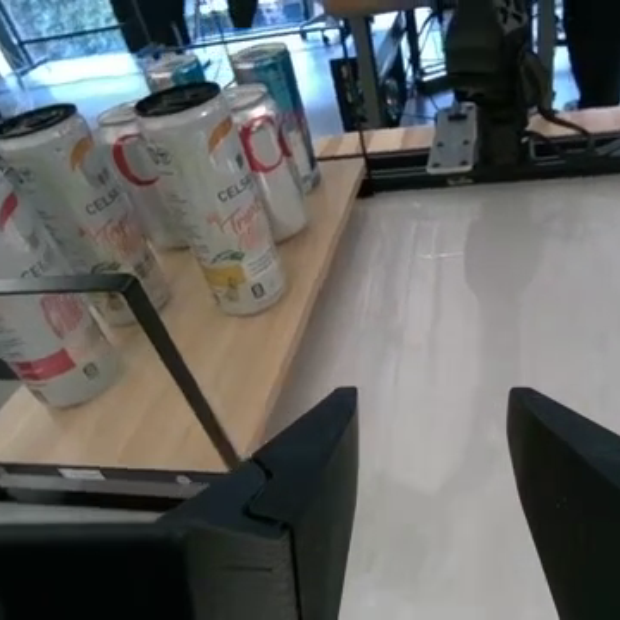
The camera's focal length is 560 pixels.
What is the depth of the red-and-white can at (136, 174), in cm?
45.9
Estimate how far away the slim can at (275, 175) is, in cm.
44.9
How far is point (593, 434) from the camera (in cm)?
8.3
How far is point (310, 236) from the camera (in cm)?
49.8
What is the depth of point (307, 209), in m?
0.540
